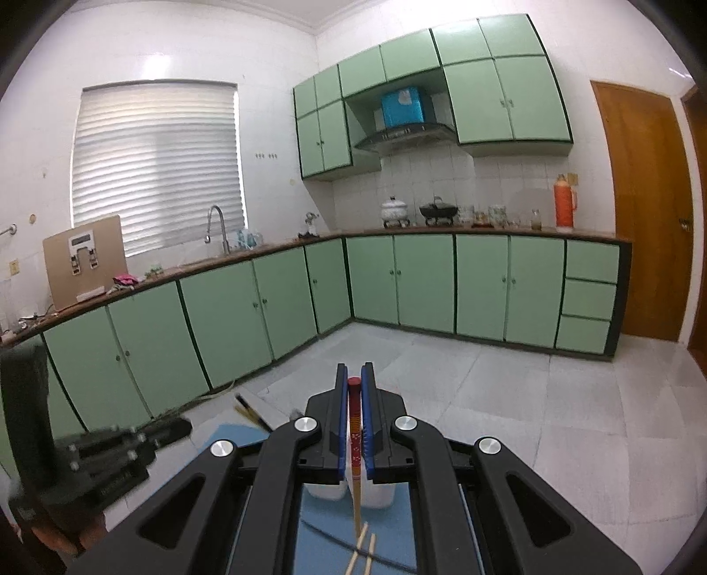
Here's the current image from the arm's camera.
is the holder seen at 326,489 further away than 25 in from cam No.
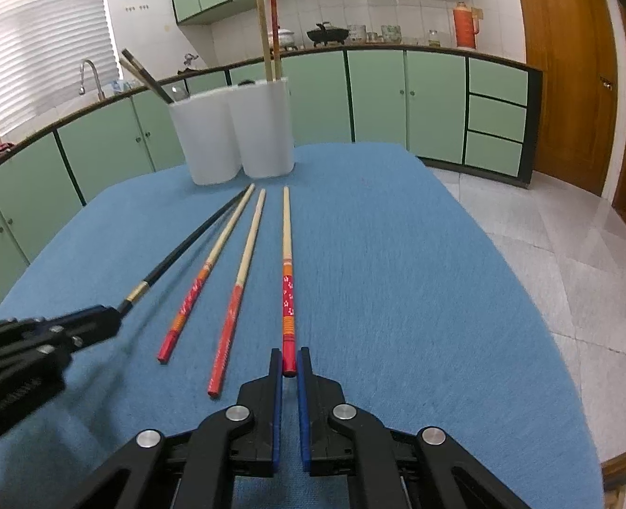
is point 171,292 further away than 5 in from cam Yes.
